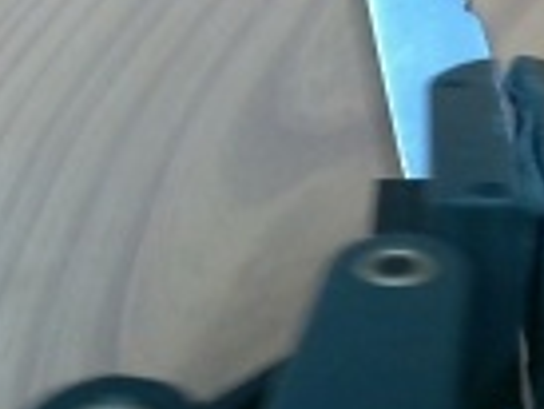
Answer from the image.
Prompt: How much distance separates the camera from the spot at pixel (57, 121)? A rough figure will do.
Response: The depth is 0.17 meters.

Prompt: Is the spot at pixel (351, 303) in excess of 0.04 meters from the lens?
Response: yes

Prompt: Say the depth of the spot at pixel (319, 323). A rough figure will do.
Response: The depth is 0.07 meters.

Prompt: distance from camera to the spot at pixel (148, 260)? A rough figure will do.
Response: It's 0.16 meters away.

